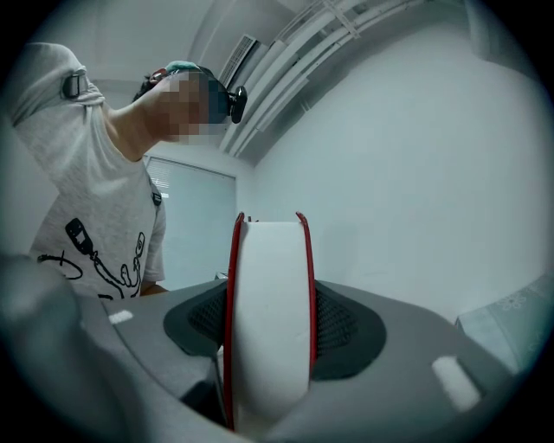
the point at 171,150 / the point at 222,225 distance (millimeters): 1032
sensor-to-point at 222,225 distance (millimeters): 1330
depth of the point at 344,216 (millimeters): 877
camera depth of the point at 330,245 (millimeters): 935
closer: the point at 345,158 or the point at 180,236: point at 345,158
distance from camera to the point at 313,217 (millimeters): 1086
